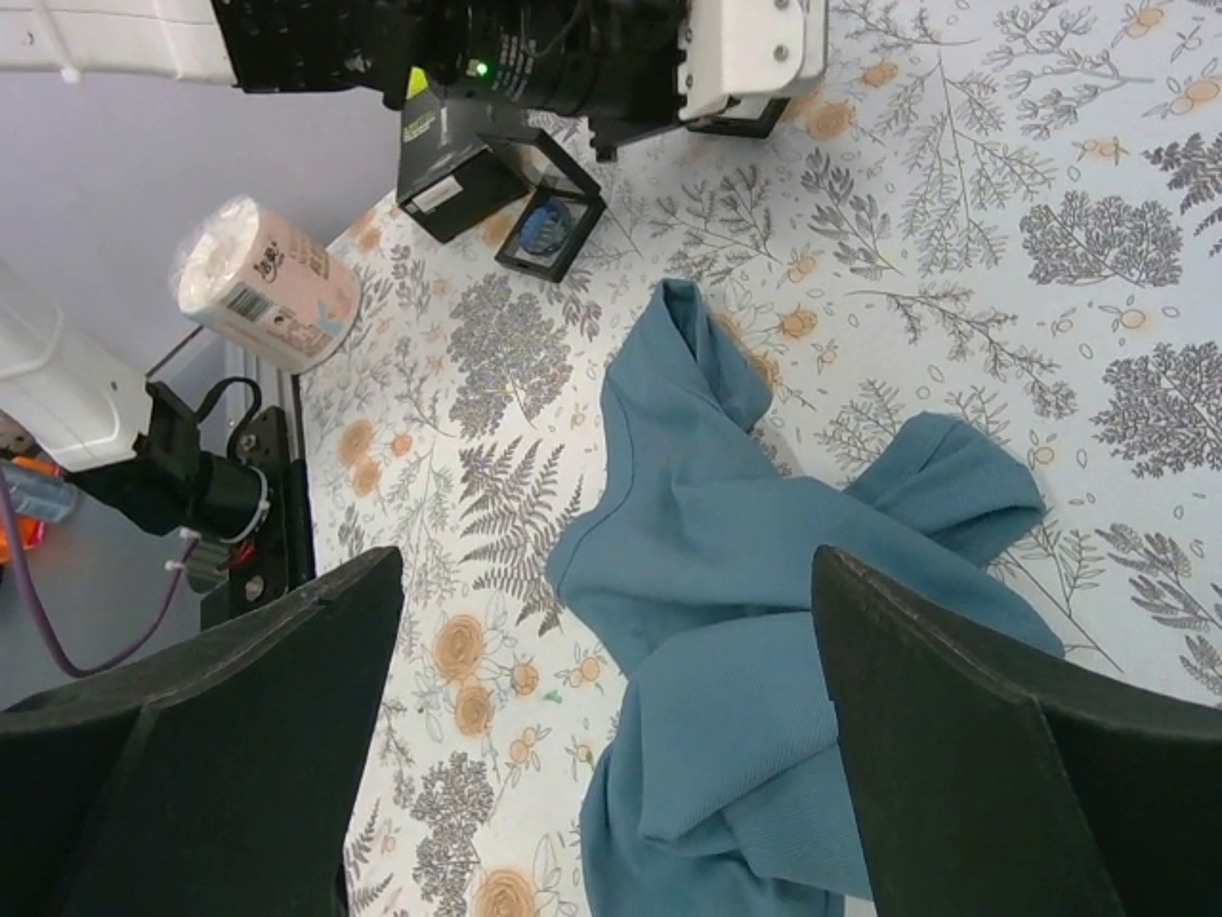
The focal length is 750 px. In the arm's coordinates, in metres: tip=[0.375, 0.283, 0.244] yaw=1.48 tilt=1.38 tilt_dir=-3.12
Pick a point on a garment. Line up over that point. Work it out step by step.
Garment: pixel (718, 810)
Going straight down, the gripper lands at: (874, 719)
Gap right in the picture ≈ -0.058 m
Gap up in the picture ≈ -0.036 m
Picture right, in the arm's axes = (cos(yaw), sin(yaw)) = (cos(1.48), sin(1.48)) = (0.091, 0.996)
Picture up, in the arm's axes = (-sin(yaw), cos(yaw)) = (-0.996, 0.091)
Move = gap right × picture right + gap up × picture up = -0.058 × (0.091, 0.996) + (-0.036) × (-0.996, 0.091) = (0.031, -0.061) m
New position = tip + move = (0.375, 0.283) + (0.031, -0.061) = (0.406, 0.222) m
Distance to move = √(0.031² + (-0.061)²) = 0.068 m
Lined up to begin with (within 0.02 m)? 0.068 ≥ 0.02, so no
